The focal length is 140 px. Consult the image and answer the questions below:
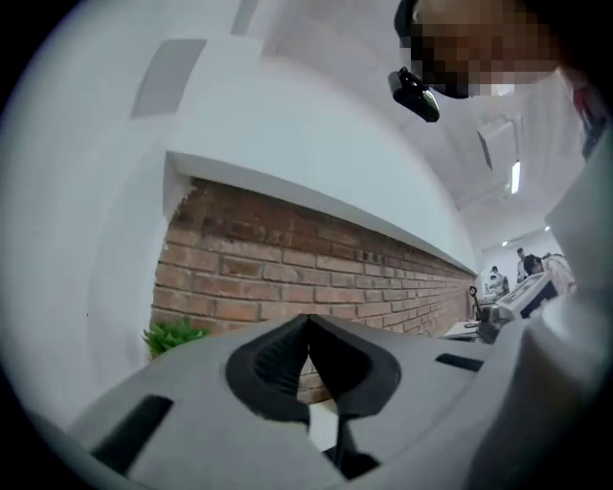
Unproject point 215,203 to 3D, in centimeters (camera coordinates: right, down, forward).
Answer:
(-28.9, -12.5, 40.5)

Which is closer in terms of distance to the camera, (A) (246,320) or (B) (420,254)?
(A) (246,320)

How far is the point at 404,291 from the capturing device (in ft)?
2.300

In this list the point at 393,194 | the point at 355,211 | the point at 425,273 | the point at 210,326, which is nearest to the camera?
the point at 210,326

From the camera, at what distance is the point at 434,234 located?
788 mm

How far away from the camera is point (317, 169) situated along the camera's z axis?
1.346 feet

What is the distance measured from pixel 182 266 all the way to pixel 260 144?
393 millimetres

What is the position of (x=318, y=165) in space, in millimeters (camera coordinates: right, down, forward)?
(34, -242, 417)

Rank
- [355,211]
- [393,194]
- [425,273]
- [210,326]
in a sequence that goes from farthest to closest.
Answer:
1. [425,273]
2. [393,194]
3. [355,211]
4. [210,326]

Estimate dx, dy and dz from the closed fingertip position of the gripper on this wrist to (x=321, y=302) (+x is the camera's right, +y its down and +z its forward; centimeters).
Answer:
(3.9, 15.1, 35.8)

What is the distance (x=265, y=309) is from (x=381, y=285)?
526 mm

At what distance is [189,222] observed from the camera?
35.4cm

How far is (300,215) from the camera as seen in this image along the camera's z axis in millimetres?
530

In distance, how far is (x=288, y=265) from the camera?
0.460 meters

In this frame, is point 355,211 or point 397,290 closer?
point 355,211

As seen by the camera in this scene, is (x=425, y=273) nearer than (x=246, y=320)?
No

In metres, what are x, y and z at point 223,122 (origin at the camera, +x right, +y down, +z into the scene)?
(-0.223, -0.321, 0.287)

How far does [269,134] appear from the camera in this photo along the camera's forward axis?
0.353m

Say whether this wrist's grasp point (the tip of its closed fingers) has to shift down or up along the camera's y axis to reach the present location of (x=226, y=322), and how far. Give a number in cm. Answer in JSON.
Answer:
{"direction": "down", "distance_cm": 15.9}

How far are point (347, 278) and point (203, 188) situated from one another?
1.991 feet

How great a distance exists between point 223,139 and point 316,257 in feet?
1.492

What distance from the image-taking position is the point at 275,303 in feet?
1.319

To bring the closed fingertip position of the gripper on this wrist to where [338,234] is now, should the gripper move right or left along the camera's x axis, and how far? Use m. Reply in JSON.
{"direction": "right", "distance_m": 0.121}

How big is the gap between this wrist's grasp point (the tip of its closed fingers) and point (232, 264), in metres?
0.351

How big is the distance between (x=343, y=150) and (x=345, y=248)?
15.45 inches

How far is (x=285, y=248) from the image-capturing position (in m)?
0.469

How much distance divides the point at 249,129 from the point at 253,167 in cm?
12.7
